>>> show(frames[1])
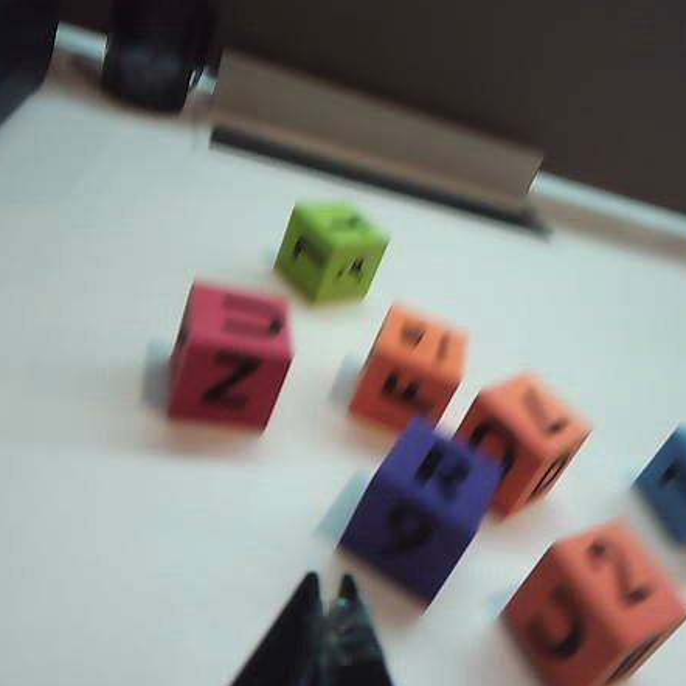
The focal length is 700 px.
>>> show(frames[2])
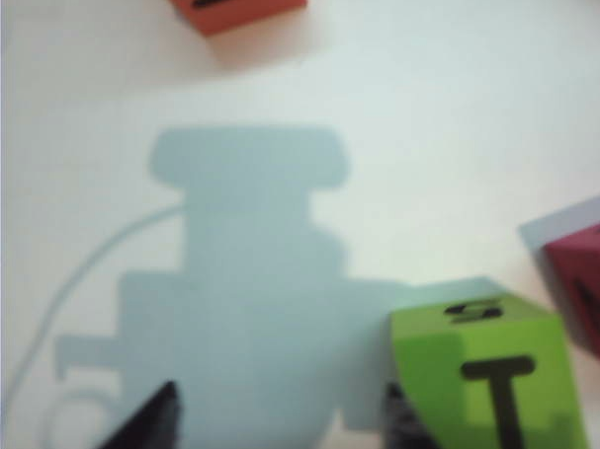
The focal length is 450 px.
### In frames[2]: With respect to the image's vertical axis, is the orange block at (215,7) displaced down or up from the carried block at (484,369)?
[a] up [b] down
a

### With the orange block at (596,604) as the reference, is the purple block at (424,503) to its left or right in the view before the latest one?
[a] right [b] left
b

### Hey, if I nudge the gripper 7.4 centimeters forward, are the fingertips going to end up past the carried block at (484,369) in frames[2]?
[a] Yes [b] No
a

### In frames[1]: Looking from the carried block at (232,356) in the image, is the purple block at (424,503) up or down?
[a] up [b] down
b

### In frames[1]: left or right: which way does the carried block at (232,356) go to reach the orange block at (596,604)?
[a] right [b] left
a

